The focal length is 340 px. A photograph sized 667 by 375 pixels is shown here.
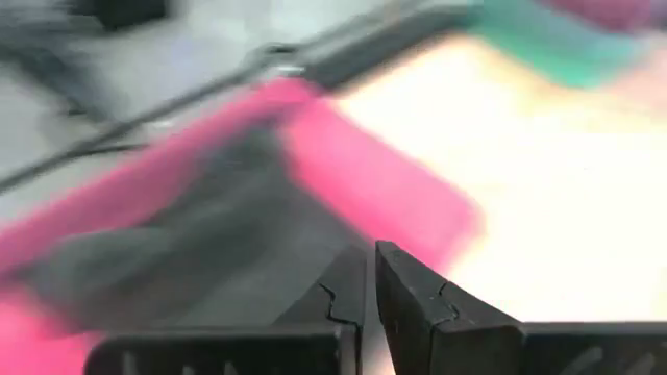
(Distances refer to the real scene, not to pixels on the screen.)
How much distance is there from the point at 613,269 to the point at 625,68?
0.300 metres

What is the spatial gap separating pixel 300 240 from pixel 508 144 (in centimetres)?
22.0

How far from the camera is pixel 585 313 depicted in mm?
228

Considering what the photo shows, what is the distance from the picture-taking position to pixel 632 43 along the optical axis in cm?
34.6

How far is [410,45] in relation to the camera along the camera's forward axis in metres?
0.405

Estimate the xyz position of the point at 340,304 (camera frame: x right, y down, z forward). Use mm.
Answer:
(1, 22, 65)

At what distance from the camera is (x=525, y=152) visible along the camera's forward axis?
31.5 cm

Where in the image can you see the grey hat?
(198, 250)

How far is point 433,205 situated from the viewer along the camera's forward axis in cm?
27.4

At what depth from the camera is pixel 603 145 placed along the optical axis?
1.071 feet

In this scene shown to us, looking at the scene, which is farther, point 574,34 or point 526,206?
point 574,34

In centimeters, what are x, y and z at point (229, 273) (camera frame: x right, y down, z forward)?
(-7.0, 5.4, 22.2)

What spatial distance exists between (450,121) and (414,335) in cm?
29.9

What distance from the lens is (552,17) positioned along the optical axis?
373 millimetres

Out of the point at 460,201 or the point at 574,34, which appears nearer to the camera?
the point at 460,201

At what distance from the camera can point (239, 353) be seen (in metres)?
0.036

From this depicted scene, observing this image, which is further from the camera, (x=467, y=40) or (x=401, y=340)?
(x=467, y=40)
